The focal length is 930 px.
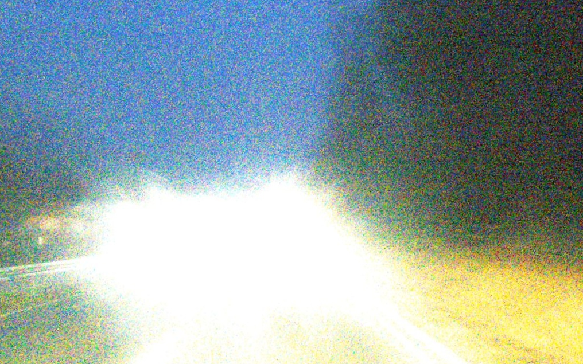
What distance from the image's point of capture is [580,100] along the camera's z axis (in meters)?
21.6

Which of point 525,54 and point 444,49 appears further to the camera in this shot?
point 444,49

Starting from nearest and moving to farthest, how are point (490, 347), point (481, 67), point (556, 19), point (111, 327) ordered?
point (490, 347)
point (111, 327)
point (556, 19)
point (481, 67)

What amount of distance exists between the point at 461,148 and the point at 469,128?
3694 millimetres

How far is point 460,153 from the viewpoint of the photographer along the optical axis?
34593 mm

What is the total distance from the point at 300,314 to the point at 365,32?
10.8m

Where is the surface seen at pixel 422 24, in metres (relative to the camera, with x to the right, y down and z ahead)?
(3.56, -4.07, 25.37)

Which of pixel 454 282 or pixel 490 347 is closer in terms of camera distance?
pixel 490 347

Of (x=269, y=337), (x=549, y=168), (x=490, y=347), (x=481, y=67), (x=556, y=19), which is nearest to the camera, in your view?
(x=490, y=347)

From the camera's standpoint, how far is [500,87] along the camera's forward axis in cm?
2820

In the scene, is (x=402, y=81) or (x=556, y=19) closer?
(x=556, y=19)

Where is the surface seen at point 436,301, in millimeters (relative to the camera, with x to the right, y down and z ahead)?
(3161, 2487, 20049)

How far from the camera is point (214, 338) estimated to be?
13683 millimetres

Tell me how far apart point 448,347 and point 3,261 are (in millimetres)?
47347

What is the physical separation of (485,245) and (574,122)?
8816mm

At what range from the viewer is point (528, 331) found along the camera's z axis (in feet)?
44.3

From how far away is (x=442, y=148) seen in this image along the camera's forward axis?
3826 cm

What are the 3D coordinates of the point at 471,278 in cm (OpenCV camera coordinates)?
(422, 217, 2152)

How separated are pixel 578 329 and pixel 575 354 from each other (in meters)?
1.19

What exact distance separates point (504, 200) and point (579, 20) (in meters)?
10.5

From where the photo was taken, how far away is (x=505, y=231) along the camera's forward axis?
26094 mm

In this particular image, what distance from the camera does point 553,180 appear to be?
22777 millimetres

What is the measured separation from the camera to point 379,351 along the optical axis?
12572mm
